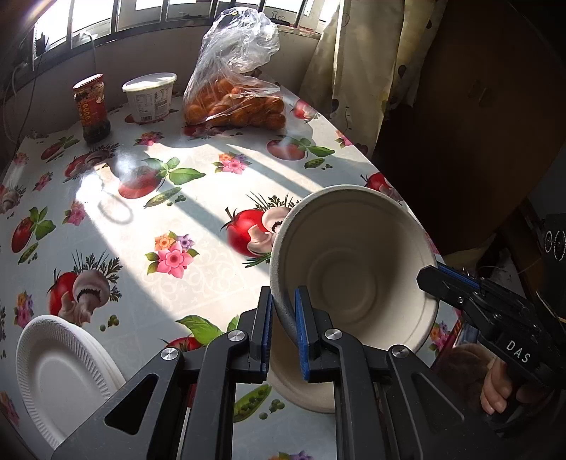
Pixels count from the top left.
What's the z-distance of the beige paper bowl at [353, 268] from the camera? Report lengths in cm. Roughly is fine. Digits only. 18
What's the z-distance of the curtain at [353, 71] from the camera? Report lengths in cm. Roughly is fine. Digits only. 42
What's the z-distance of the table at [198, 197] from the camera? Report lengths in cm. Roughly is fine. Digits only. 26
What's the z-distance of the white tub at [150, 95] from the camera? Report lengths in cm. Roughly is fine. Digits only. 29
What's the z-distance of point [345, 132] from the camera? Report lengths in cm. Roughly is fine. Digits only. 54
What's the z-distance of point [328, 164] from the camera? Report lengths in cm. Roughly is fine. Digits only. 37
